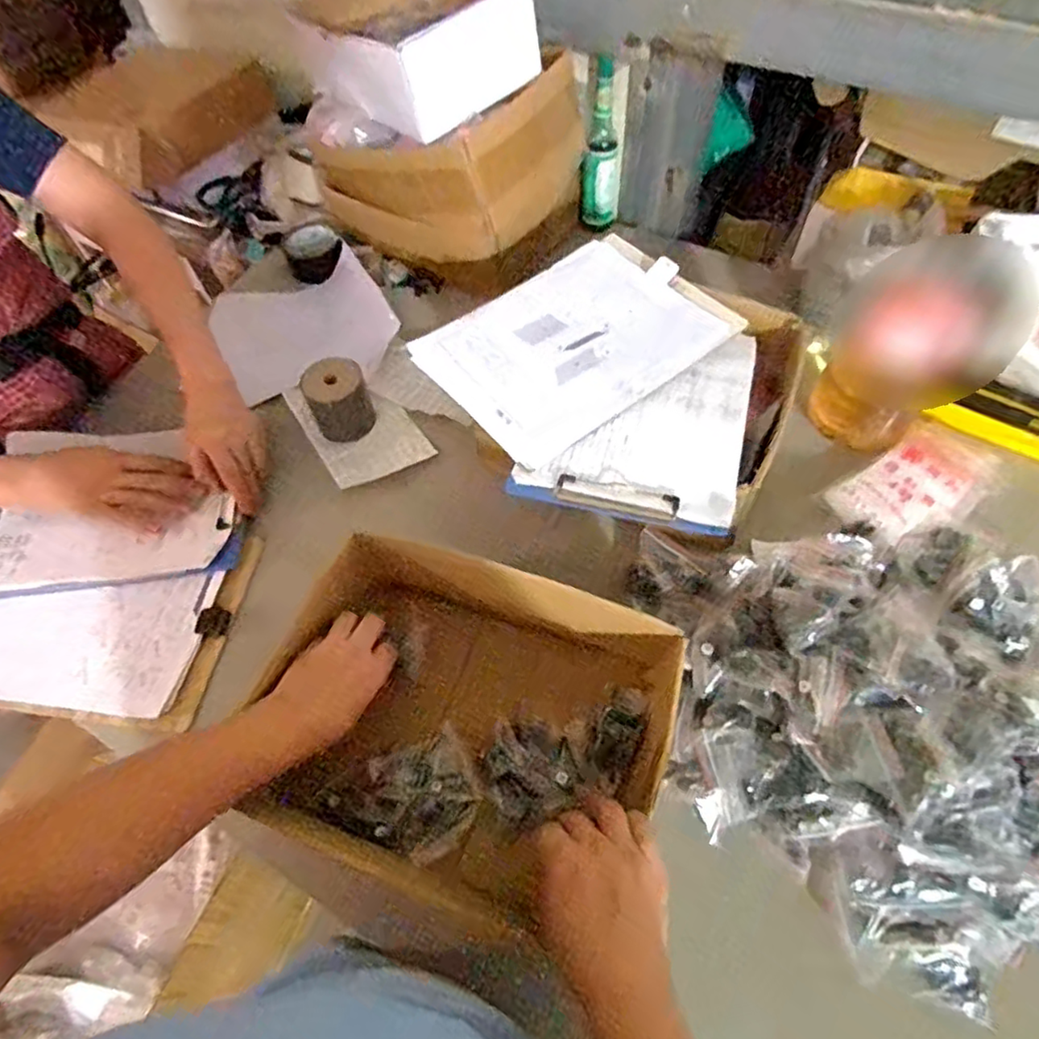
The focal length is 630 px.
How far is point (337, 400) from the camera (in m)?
0.766
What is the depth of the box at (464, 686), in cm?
55.7
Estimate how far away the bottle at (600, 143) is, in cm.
94.8
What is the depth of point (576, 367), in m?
0.712
